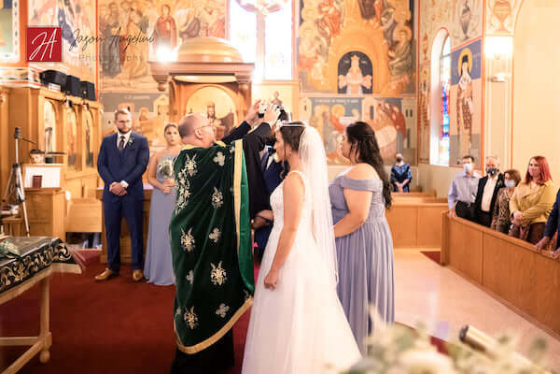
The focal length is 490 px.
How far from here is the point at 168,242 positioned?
590 centimetres

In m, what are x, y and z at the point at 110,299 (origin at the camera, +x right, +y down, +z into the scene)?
(-1.85, 1.23, 5.31)

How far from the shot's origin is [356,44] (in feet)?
49.1

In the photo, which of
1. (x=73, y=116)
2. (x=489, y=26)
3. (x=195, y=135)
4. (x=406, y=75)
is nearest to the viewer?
(x=195, y=135)

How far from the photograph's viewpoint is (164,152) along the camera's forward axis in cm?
625

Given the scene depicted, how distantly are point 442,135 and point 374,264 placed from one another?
1105 centimetres

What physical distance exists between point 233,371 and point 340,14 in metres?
13.4

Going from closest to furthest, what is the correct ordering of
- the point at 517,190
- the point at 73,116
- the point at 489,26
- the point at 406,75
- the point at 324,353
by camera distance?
the point at 324,353, the point at 517,190, the point at 489,26, the point at 73,116, the point at 406,75

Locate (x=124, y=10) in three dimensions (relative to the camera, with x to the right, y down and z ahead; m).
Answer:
(-4.70, -5.32, 14.70)

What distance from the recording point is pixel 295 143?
2.85m

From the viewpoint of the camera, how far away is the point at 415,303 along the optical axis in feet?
18.6

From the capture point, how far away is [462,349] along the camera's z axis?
93 centimetres

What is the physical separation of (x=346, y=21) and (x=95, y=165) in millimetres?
8668

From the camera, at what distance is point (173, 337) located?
4273 mm

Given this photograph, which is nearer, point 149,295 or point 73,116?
point 149,295

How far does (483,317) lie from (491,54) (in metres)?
6.90

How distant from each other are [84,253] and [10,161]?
10.5ft

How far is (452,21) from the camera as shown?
39.9 ft

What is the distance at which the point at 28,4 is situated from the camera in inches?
378

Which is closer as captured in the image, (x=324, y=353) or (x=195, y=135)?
(x=324, y=353)

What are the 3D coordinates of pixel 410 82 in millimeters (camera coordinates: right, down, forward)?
(4009, -3204, 14961)

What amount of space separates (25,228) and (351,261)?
7.11 metres

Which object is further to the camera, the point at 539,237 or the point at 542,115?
the point at 542,115
